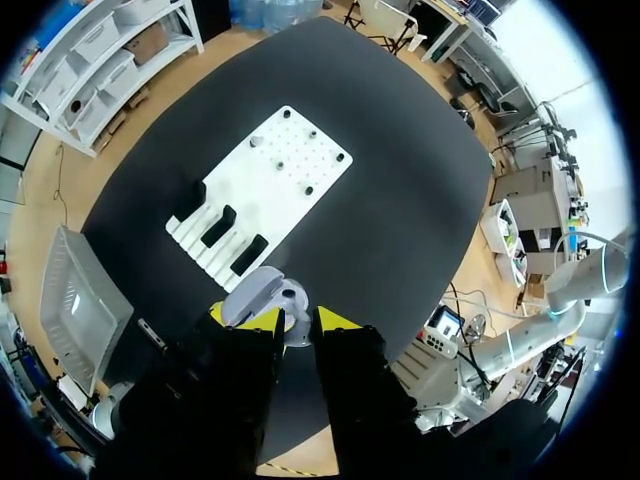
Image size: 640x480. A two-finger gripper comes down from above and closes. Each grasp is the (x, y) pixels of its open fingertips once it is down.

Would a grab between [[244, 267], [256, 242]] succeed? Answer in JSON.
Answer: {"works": false, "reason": "too_narrow"}

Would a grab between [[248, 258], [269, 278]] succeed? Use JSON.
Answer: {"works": false, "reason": "finger_hits_object"}

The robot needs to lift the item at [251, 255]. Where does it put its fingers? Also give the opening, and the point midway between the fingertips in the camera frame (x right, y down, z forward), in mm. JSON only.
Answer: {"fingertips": [[239, 245], [261, 264]], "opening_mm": 42, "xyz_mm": [-82, 32, 298]}

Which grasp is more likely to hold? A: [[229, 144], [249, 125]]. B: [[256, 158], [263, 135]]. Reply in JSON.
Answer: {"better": "B", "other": "misses"}

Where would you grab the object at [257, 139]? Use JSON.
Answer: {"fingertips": [[255, 161], [258, 132]]}

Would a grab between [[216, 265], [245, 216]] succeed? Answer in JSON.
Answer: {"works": false, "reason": "slips"}

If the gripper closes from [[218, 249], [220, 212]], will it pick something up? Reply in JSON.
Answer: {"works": false, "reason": "slips"}

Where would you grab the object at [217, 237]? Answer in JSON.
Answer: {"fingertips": [[211, 218], [231, 237]]}

